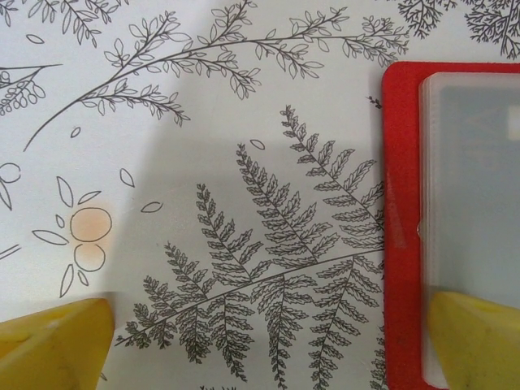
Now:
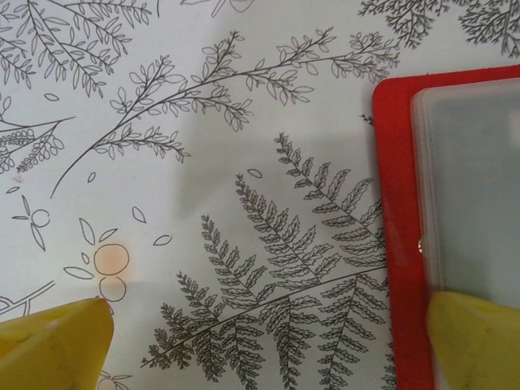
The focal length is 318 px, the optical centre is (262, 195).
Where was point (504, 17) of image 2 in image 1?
[505, 20]
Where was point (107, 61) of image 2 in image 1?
[105, 8]
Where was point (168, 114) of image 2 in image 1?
[169, 74]
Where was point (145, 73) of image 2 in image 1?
[146, 27]
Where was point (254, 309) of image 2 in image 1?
[247, 286]
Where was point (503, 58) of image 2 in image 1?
[502, 58]
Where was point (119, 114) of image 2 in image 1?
[114, 67]
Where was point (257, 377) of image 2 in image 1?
[244, 359]
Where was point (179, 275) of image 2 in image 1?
[167, 246]
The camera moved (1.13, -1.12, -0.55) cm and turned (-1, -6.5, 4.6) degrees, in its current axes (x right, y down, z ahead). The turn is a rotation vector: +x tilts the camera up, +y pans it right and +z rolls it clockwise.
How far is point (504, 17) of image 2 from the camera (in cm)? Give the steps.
In image 1: (505, 20)
Lens distortion: small
With the camera's turn undone = (505, 20) rotated by (1, 6.5, -4.6) degrees = (554, -28)
Disparity in x = 554 - 504 = 50 px
Pixels from centre = 554 - 262 = 292 px
Depth = (focal length * move right - pixels from centre * move ahead) / disparity = (318 * 1.13 - 292 * (-0.55)) / 50 = (359.34 - (-160.6)) / 50 = 519.94 / 50 = 10.4 cm
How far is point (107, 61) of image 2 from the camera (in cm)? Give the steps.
In image 1: (105, 8)
Lens distortion: small
With the camera's turn undone = (105, 8) rotated by (1, 6.5, -4.6) degrees = (133, 21)
Disparity in y = 21 - 61 = -40 px
Pixels from centre = 21 - 195 = -174 px
Depth = (focal length * move down - pixels from centre * move ahead) / disparity = (318 * (-1.12) - (-174) * (-0.55)) / (-40) = (-356.16 - 95.7) / (-40) = -451.86 / (-40) = 11.3 cm
